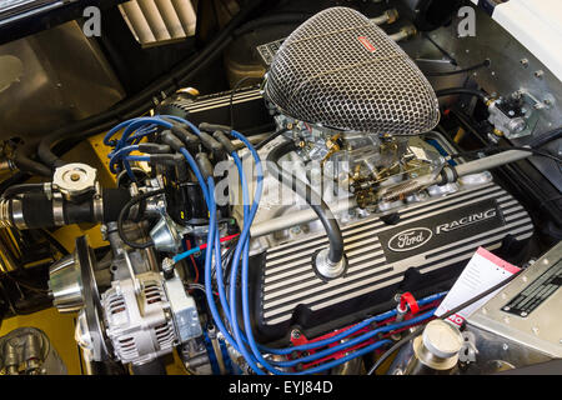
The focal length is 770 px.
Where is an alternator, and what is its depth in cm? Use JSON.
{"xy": [147, 318], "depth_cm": 116.5}
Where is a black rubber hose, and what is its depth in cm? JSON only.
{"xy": [309, 199], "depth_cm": 115.7}
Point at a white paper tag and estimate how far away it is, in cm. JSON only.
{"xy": [476, 284], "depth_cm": 123.6}
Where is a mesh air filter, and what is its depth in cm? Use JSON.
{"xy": [350, 78], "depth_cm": 116.6}
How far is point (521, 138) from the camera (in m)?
1.402
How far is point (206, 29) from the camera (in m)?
1.694
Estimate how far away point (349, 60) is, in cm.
119.2
